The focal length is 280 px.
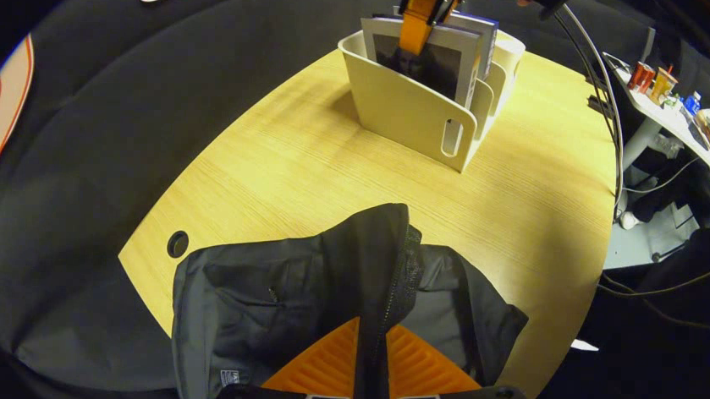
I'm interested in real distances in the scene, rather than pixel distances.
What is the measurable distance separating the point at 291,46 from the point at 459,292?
651 mm

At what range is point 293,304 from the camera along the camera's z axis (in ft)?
0.981

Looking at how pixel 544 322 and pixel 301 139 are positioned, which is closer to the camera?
pixel 544 322

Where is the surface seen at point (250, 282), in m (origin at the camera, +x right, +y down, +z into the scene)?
(-0.134, 0.118, 0.311)

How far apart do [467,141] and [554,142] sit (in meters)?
0.264

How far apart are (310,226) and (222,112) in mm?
365

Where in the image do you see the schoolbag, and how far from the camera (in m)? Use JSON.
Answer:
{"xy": [262, 304], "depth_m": 0.297}

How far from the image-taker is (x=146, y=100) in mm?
338

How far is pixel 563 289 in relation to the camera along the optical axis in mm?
298

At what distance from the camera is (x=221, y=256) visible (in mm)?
331

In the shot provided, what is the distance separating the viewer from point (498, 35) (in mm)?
445

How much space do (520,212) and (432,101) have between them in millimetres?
239

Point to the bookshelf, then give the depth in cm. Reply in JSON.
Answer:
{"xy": [406, 110], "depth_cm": 37.8}

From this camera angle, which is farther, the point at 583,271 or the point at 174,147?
the point at 174,147

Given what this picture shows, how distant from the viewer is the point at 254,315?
29.0 cm

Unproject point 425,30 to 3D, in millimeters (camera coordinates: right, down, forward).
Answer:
(80, -229, 254)

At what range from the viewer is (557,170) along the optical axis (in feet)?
1.316

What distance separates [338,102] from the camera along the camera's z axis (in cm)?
55.1

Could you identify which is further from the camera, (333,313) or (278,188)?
(278,188)
